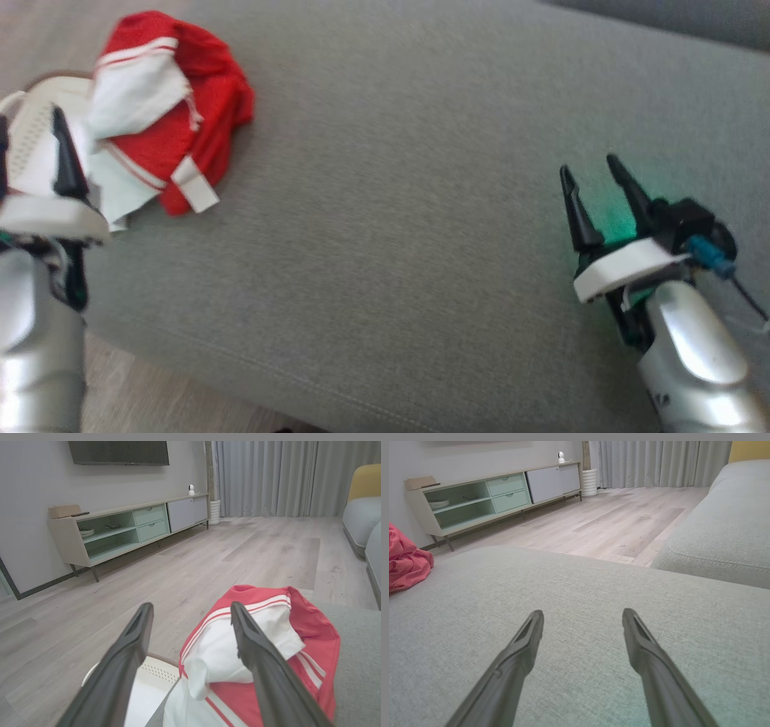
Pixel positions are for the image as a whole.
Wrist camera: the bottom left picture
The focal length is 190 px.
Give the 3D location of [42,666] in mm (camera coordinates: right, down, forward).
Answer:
(-641, 357, 803)

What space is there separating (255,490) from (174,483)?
152.1 centimetres

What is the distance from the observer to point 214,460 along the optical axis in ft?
11.456

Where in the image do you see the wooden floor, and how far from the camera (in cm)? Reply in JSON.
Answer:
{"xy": [56, 619], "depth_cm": 114.3}

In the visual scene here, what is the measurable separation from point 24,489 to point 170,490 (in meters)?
1.668

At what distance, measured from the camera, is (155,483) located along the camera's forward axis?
239.9 cm

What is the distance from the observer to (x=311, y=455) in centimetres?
278.1

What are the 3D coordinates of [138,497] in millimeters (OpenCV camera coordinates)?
(-580, -978, 2213)

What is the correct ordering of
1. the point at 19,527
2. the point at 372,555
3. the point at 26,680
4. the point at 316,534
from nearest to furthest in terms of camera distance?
1. the point at 26,680
2. the point at 372,555
3. the point at 19,527
4. the point at 316,534

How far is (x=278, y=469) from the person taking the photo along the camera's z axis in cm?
307.9

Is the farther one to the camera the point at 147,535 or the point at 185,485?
the point at 185,485

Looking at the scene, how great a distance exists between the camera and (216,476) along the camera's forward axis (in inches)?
142.79

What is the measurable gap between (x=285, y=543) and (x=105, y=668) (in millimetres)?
2188

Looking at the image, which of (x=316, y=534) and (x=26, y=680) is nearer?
(x=26, y=680)

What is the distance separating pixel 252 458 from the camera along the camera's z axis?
10.522 feet

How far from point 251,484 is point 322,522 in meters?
1.386

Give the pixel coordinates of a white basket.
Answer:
(158, 673)

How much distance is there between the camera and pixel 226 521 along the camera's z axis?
337.8cm

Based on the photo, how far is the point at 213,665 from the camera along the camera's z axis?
0.569 feet
